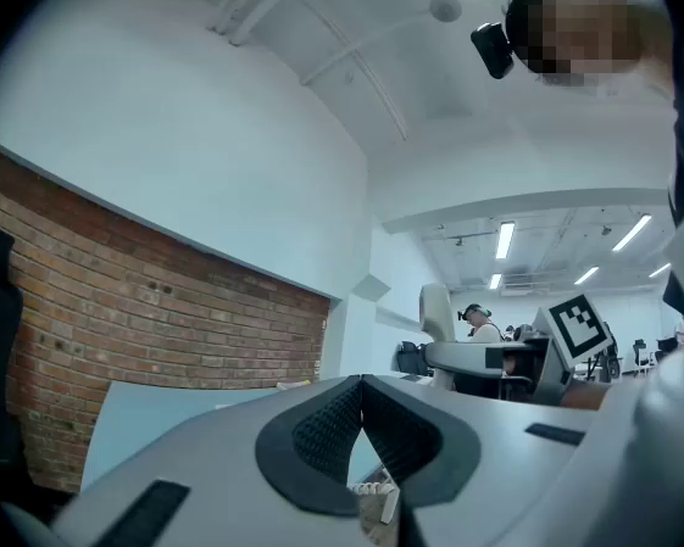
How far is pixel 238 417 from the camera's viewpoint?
0.057 m

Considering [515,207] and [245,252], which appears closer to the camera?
[245,252]

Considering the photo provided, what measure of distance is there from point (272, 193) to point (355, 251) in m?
0.755

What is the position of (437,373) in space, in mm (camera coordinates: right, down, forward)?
(98, 104, 161)

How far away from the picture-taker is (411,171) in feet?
5.103

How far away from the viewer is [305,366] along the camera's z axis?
120.5 cm

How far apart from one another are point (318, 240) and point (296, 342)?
0.712 m

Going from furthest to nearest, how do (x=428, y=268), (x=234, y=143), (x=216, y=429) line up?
(x=428, y=268) > (x=234, y=143) > (x=216, y=429)

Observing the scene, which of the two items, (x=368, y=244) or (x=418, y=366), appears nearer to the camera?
(x=368, y=244)

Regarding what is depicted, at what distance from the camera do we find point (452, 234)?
9.474 feet

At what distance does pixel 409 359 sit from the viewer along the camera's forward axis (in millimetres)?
2249

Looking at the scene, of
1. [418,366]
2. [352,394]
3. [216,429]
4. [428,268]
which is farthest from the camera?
[428,268]

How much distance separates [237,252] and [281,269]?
10.05 inches

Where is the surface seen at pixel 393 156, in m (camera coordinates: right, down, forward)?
(0.530, -1.271, 1.767)

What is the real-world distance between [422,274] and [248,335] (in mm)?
2958

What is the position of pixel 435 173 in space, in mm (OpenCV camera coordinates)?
(800, -886, 1389)

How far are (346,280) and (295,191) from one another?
729 millimetres

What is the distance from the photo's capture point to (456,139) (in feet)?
4.502

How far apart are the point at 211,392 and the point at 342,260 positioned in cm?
117.6

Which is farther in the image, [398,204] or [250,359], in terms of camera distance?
[398,204]

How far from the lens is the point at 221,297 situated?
862 millimetres

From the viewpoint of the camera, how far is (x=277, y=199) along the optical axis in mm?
1018

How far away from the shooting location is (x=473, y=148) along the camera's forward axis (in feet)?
4.061
